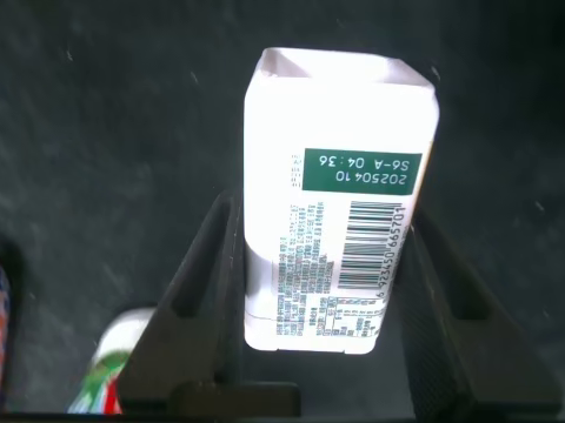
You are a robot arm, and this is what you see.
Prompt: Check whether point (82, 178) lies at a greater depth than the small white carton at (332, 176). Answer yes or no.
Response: Yes.

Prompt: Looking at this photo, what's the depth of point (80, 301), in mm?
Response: Approx. 176 mm.

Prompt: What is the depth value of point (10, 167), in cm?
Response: Approx. 13.7 cm.

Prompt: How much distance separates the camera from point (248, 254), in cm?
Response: Approx. 11.0 cm.

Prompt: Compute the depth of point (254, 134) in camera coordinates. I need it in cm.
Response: Approx. 9.0 cm.

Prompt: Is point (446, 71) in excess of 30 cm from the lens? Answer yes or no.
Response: No.

